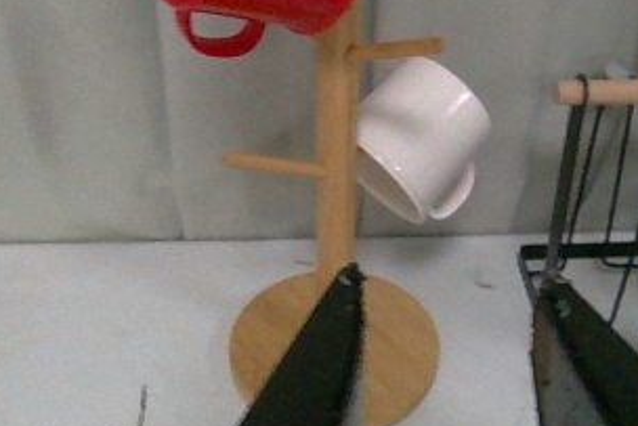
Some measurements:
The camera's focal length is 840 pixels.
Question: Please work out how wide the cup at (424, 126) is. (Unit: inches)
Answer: My estimate is 3.3 inches.

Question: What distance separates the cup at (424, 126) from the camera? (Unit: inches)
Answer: 17.3 inches, roughly.

